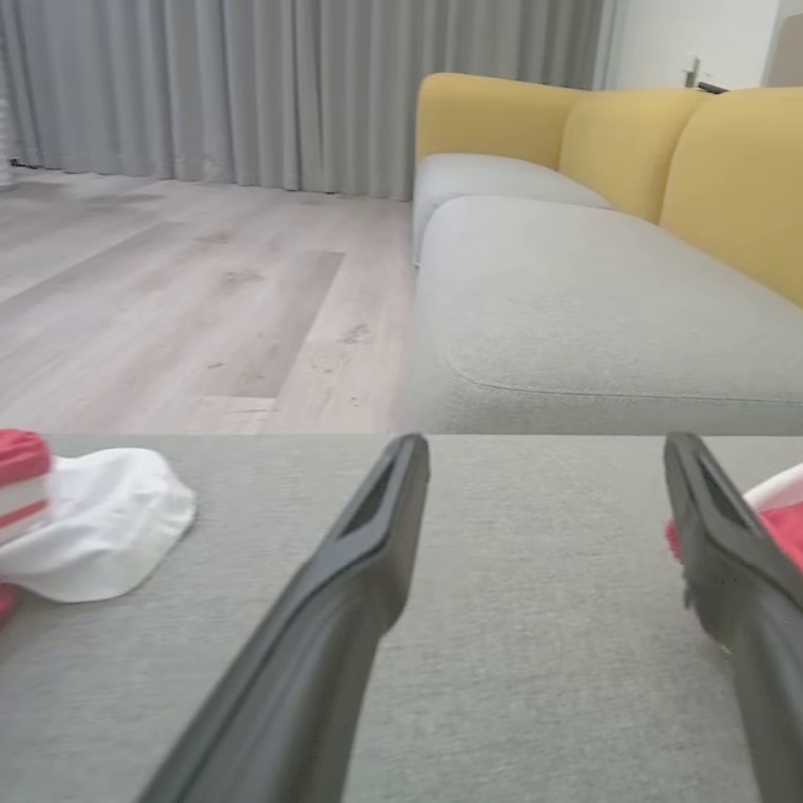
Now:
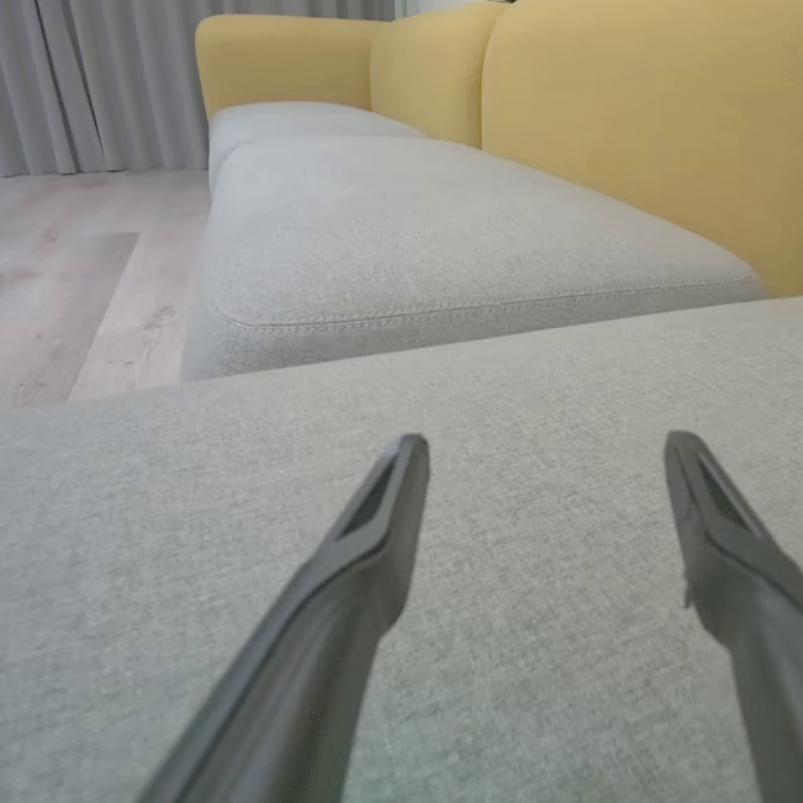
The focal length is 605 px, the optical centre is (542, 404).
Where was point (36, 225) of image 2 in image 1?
[263, 233]
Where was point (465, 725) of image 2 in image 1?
[701, 764]
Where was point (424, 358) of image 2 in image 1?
[636, 455]
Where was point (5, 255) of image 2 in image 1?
[238, 257]
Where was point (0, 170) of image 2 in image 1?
[239, 179]
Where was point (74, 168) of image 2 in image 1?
[297, 185]
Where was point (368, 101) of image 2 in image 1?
[557, 161]
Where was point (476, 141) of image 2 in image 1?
[656, 216]
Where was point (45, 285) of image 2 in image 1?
[267, 289]
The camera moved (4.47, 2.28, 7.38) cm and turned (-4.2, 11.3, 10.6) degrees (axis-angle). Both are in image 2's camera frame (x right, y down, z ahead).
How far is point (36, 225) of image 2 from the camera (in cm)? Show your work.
Match in image 1: (263, 233)
Lens distortion: too large to triangulate
Depth by eye ≈ 191.2 cm
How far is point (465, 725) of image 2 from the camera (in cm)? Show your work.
Match in image 1: (701, 764)
Lens distortion: small
Corrected for the turn = (701, 764) rotated by (4.2, -11.3, -10.6) degrees = (629, 672)
Parallax in x = 629 - 465 = 164 px
Pixels from centre = 629 - 542 = 87 px
Depth = (focal length × move right - pixels from centre × move ahead) / parallax = (605 × 4.47 - 87 × 7.38) / 164 = (2704.35 - 642.06) / 164 = 2062.29 / 164 = 12.6 cm
